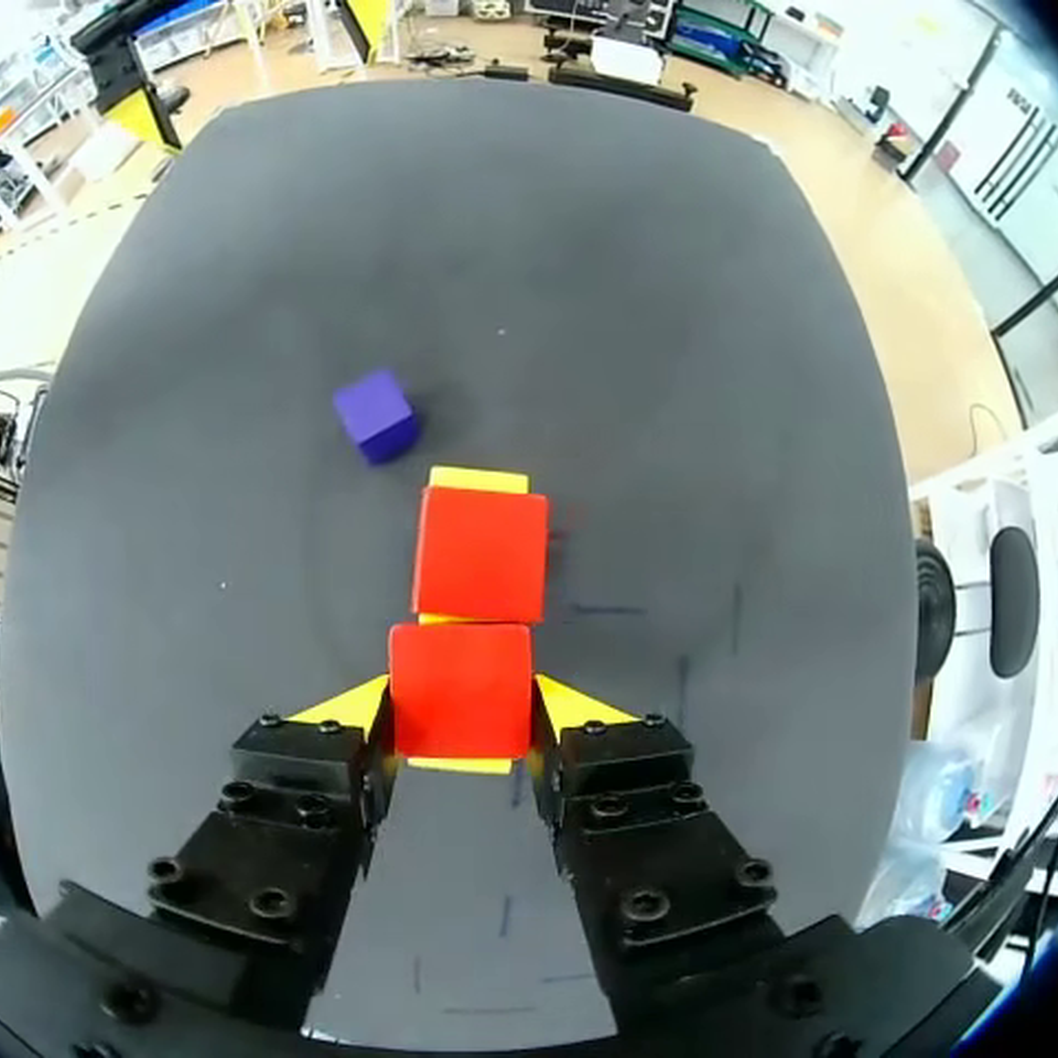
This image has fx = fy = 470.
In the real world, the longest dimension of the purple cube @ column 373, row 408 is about 4.3cm.
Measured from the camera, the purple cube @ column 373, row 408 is 21.1cm away.
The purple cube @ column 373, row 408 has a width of 3.0cm.
